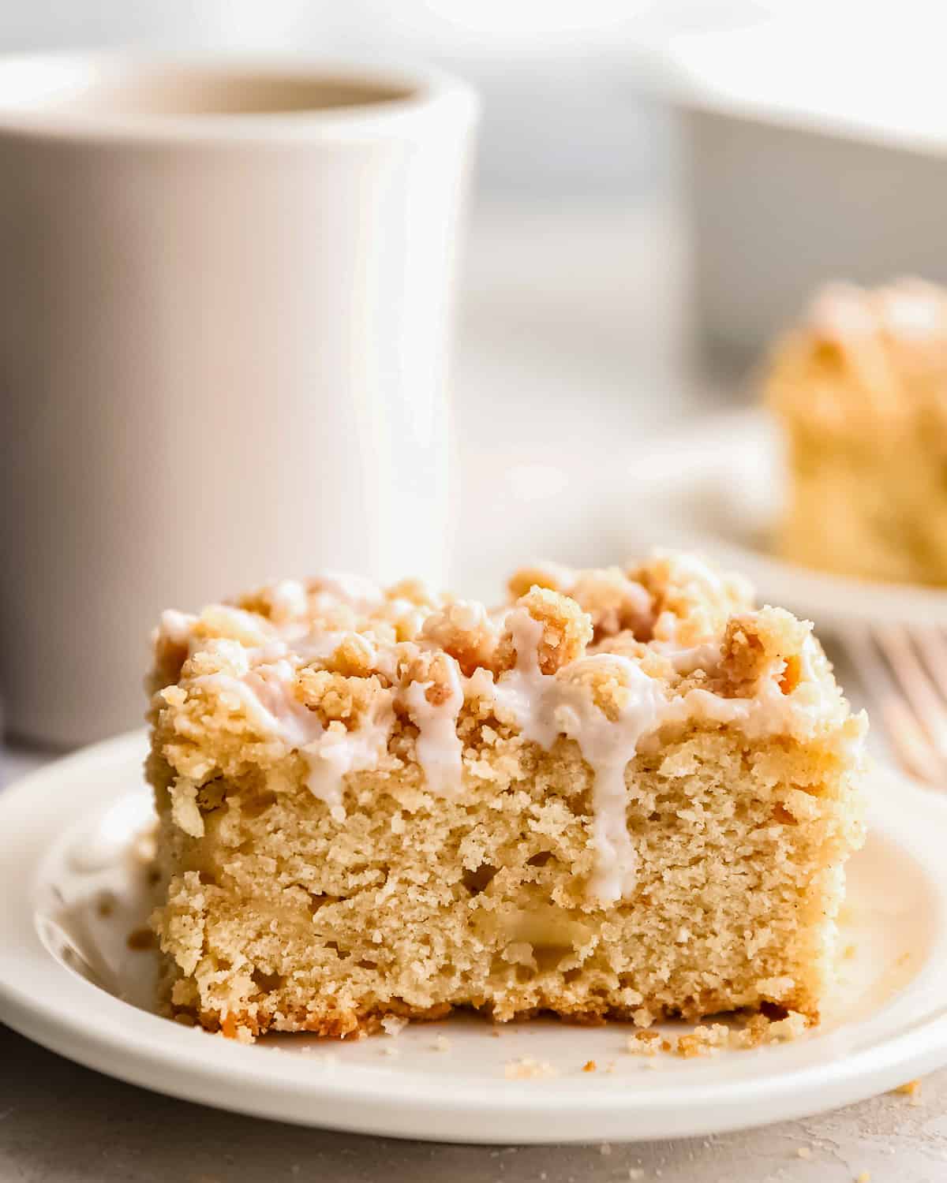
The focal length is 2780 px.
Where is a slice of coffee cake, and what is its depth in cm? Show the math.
Position in the image: (497, 804)
Edge pixels: (160, 815), (859, 792)
Size in the image = √((859 − 160)² + (815 − 792)²) = 699 px
Physical size ≈ 7.4 cm
Depth = focal length × physical size ÷ size in the image = 2780 × 7.4 ÷ 699 = 29.4 cm
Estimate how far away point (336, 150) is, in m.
0.366
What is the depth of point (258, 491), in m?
0.376
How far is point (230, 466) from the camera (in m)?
0.375
